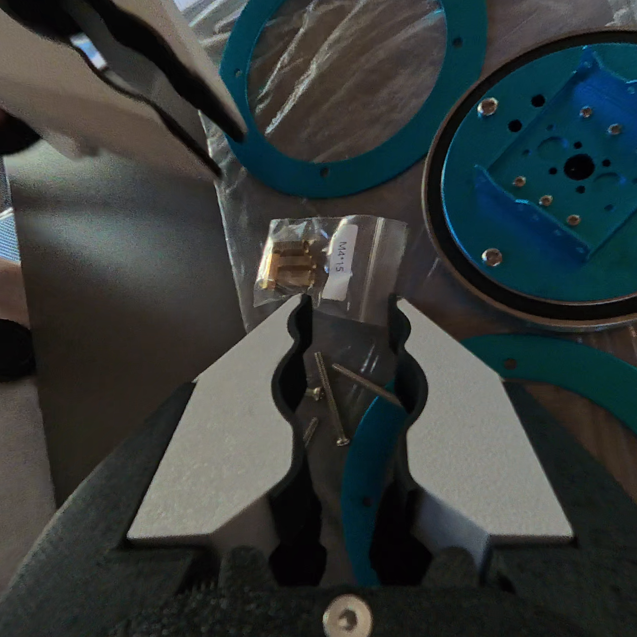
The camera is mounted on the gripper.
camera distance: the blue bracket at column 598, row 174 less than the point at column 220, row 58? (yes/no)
yes

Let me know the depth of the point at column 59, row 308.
roughly 227 millimetres

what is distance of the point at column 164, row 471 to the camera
roughly 75 millimetres

